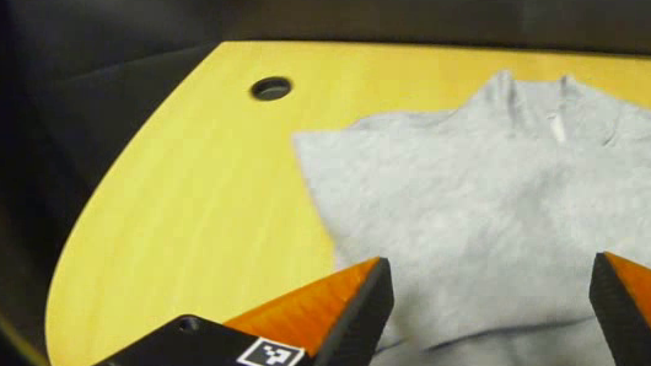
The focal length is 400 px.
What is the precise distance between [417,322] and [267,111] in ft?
0.951

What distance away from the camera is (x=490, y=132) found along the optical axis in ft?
1.013

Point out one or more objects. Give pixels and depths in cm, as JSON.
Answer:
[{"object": "grey garment", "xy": [547, 225], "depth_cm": 21.3}]

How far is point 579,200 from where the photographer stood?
0.224 metres

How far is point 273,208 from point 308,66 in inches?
9.36

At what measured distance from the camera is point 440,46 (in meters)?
0.480

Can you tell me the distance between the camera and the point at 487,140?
11.07 inches

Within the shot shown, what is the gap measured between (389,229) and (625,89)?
381 mm

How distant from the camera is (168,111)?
430 millimetres

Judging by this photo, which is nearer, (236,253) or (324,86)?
(236,253)

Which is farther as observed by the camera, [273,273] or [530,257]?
[273,273]

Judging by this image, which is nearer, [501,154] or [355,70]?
[501,154]

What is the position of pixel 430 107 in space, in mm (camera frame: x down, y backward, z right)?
(-87, -383, 107)

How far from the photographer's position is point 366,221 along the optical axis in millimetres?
248

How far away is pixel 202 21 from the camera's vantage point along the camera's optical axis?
1.696 feet

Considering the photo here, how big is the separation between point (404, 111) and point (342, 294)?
0.965 ft

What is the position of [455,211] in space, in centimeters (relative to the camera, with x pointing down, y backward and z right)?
(2.0, -22.3, 7.5)

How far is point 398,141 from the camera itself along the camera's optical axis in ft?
0.971
